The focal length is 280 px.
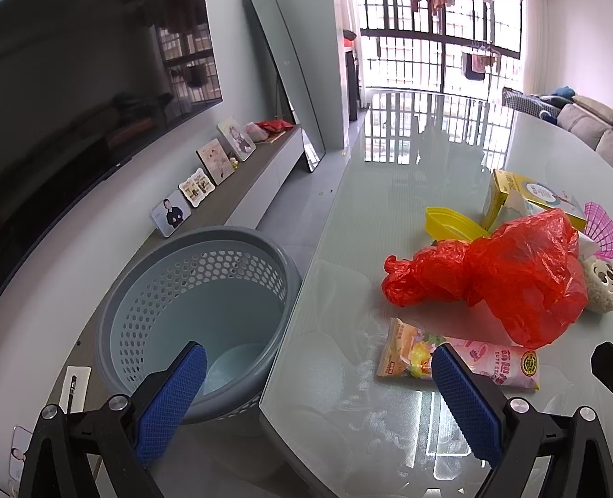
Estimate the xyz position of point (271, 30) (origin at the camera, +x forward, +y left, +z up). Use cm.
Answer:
(147.8, 25.3, 149.7)

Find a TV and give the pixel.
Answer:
(68, 97)

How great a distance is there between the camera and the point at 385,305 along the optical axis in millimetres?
227

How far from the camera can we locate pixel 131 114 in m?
0.729

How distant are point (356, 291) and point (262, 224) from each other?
1.431 metres

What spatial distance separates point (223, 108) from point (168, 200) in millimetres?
715

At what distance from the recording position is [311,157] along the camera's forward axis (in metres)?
2.084

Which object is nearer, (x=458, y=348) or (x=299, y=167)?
(x=458, y=348)

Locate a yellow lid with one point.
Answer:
(452,225)

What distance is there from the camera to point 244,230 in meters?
0.364

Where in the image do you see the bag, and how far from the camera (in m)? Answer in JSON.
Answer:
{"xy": [503, 271], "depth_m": 0.147}

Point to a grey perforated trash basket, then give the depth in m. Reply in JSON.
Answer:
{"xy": [191, 308], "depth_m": 0.430}

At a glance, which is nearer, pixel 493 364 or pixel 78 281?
pixel 493 364

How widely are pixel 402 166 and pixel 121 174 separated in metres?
0.915

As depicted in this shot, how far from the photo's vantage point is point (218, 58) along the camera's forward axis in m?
1.230

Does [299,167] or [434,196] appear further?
[299,167]

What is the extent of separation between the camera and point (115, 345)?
0.276m

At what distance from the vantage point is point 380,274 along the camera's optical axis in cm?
25.5

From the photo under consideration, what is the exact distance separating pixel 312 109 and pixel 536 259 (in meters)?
2.321

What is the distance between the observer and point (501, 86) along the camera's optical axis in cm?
260.1

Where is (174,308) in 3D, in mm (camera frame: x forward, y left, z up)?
(407, 212, -92)
